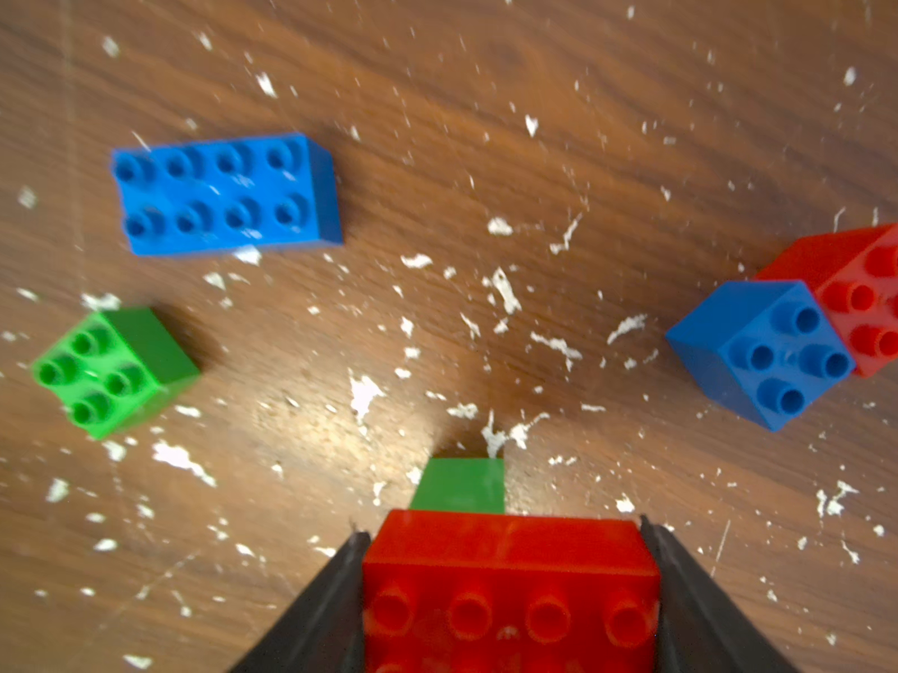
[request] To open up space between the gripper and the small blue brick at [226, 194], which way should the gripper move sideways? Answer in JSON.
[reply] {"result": "right"}
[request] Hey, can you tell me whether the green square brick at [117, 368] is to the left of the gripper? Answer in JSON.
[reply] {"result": true}
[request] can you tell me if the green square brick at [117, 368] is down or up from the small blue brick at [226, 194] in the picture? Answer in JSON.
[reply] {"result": "down"}
